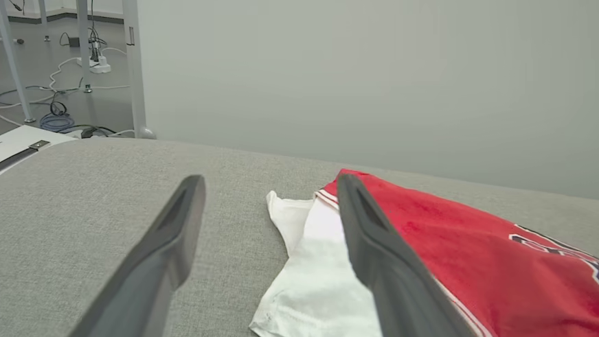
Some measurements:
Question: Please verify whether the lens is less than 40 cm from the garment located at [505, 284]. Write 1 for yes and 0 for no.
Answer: 1

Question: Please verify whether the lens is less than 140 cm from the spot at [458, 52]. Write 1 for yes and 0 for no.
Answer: 1

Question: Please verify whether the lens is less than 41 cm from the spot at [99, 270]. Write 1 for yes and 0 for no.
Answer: 1

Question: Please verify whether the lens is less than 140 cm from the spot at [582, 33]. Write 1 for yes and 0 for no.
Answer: 1

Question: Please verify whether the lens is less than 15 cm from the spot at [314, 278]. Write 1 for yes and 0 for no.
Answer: 0

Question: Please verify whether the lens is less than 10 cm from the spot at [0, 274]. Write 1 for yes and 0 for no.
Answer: 0

